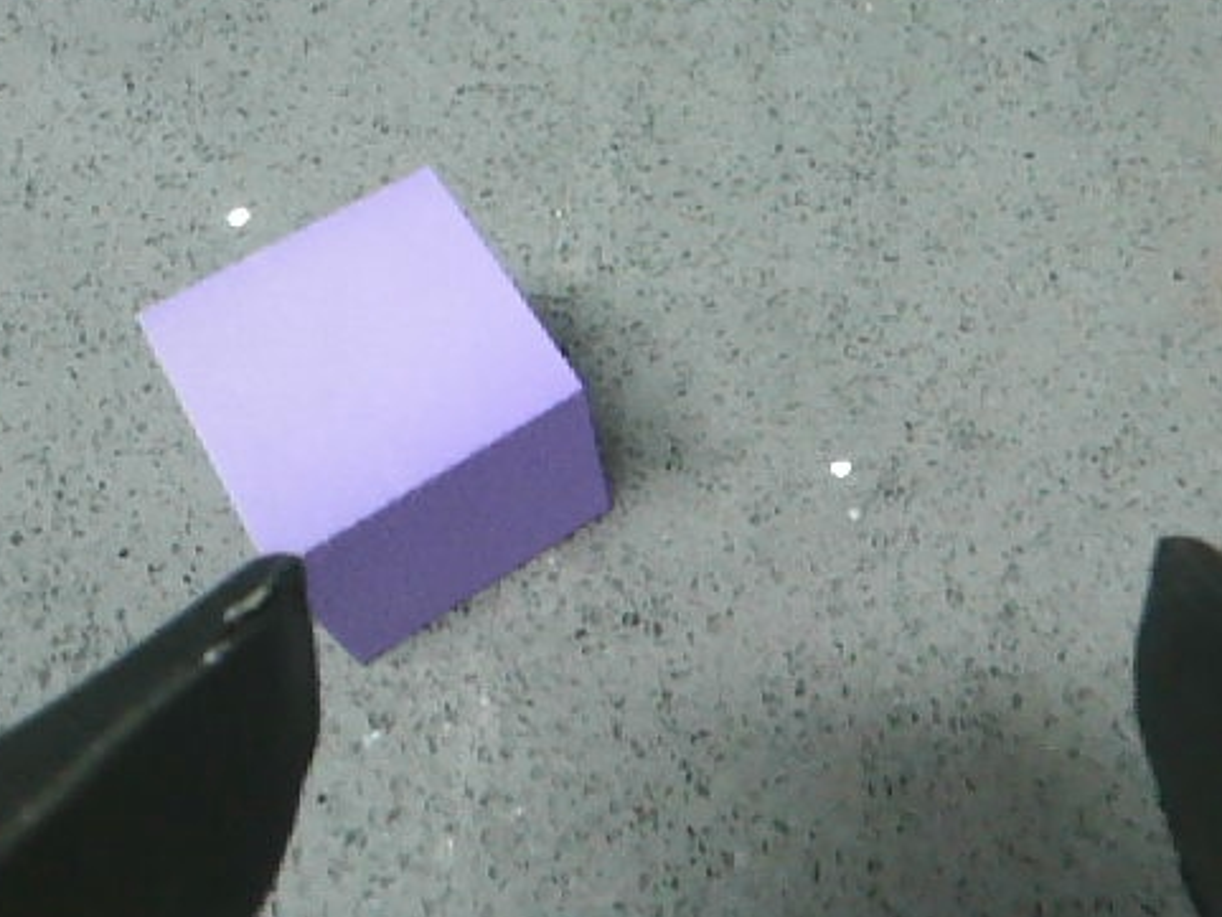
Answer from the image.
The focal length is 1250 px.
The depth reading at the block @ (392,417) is 8.8 in.
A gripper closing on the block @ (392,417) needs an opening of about 2.4 in.
